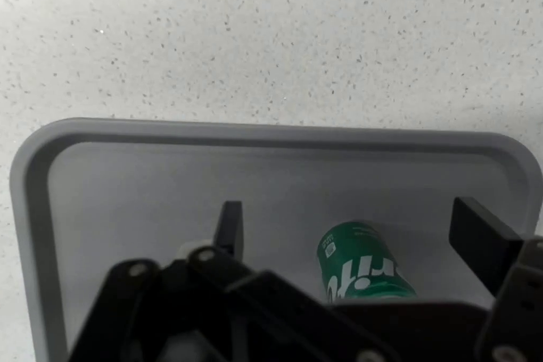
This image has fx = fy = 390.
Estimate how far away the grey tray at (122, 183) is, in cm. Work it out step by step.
Physical size ≈ 41.7 cm
Opposite edges: (20, 248), (541, 175)
Size in pixels = √((541 - 20)² + (248 - 175)²) = 526 px
Distance from the camera = focal length · physical size / size in pixels = 390 · 41.7 / 526 = 30.9 cm
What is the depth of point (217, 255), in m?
0.111
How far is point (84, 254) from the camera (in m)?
0.323
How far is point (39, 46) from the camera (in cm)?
27.7
